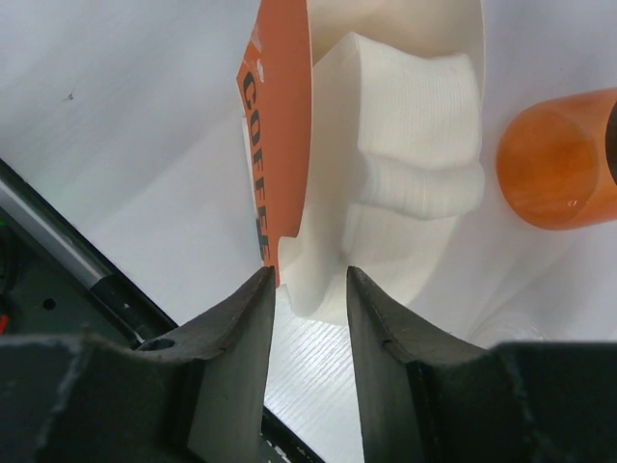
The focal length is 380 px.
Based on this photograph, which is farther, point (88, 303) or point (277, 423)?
point (277, 423)

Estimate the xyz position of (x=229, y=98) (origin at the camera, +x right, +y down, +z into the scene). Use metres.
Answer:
(-0.050, -0.081, 0.226)

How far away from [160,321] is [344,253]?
0.131m

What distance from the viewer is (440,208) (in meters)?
0.137

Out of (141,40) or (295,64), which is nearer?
(295,64)

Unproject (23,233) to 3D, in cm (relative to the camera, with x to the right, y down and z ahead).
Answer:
(-15.7, 0.0, 20.2)

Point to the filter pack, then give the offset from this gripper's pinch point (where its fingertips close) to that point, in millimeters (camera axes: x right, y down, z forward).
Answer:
(281, 125), offset (-10, -56, -12)

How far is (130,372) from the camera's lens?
40 mm

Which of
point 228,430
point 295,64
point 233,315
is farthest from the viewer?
point 295,64

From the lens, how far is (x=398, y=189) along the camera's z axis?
0.431 ft

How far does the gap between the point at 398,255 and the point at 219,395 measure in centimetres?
10.5

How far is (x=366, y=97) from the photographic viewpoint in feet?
0.413

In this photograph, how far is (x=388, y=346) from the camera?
7.3 centimetres

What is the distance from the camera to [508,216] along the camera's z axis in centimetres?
26.0

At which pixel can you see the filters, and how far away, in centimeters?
[415,125], 13.0 centimeters

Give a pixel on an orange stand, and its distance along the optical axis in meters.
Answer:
(559,164), 0.221 meters

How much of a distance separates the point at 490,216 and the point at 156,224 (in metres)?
0.216

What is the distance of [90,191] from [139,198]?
0.087 ft

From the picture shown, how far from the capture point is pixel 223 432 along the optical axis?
0.220 feet

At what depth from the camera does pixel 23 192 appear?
206 mm
